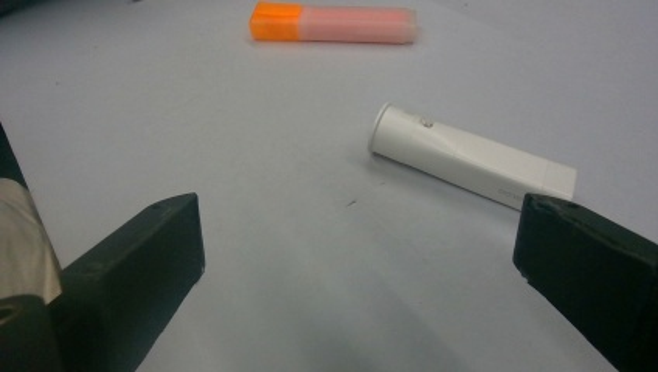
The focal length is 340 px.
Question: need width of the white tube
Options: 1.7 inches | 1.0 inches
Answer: 1.0 inches

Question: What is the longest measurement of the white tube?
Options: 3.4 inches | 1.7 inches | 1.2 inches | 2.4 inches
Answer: 3.4 inches

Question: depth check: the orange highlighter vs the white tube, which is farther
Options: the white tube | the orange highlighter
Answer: the orange highlighter

